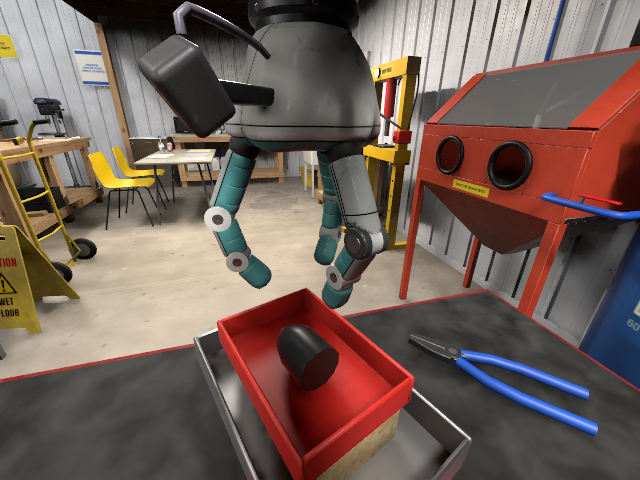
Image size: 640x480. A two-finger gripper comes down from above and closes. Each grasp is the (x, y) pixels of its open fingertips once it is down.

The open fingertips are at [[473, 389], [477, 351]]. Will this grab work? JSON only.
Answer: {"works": true}

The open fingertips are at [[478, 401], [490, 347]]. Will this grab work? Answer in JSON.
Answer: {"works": true}

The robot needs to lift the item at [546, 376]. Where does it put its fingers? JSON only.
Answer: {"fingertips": [[484, 395], [489, 353]]}

